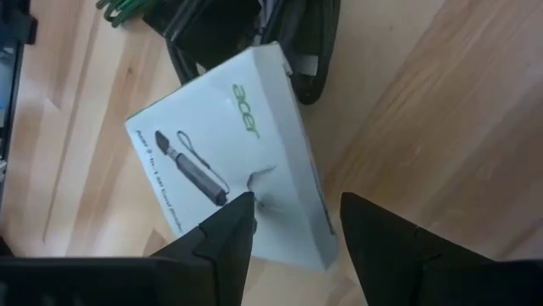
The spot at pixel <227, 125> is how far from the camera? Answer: approximately 10.5 cm
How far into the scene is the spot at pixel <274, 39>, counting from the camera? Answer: approximately 12.8 cm
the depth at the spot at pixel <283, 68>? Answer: approximately 9.4 cm
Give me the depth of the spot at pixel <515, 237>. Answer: approximately 11.1 cm
